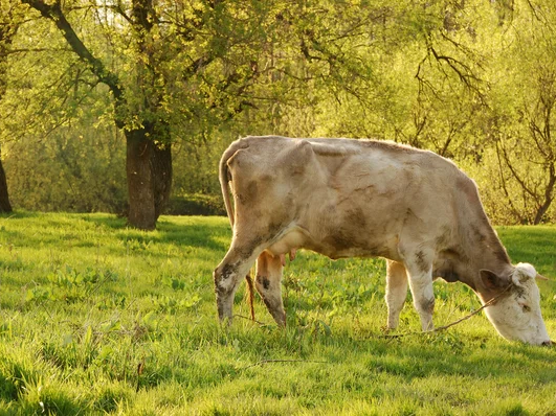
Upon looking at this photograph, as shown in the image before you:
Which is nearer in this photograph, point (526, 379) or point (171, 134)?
point (526, 379)

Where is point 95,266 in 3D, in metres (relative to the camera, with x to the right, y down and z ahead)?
(-3.24, 1.03, 26.04)

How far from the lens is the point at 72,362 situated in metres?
11.2

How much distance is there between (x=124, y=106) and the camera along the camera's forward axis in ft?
110

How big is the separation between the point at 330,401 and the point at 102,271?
13029 mm

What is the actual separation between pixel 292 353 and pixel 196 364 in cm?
185

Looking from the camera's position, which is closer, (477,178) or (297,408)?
(297,408)

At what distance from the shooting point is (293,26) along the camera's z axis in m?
36.7

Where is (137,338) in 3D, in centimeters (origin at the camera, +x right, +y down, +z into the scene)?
(-126, 117, 1309)

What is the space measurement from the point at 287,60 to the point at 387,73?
26221mm

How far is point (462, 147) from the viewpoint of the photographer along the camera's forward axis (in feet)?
232

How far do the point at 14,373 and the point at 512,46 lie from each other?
162 ft

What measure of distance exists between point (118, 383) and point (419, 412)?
2186mm

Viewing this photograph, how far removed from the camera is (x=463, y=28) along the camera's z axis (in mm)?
52671

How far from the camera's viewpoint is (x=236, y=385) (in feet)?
36.8

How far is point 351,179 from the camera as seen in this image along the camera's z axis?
16.6 metres

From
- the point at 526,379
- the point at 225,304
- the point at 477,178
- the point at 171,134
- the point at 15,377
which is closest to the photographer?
the point at 15,377

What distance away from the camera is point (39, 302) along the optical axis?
17.7m

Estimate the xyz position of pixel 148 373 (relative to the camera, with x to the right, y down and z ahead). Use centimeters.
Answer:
(-101, 128, 1132)

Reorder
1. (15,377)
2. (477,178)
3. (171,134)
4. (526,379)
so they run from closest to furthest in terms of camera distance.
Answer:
1. (15,377)
2. (526,379)
3. (171,134)
4. (477,178)

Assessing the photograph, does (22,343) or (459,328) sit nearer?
(22,343)

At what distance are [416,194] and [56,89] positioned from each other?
2088 centimetres

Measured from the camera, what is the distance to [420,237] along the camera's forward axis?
1676 cm
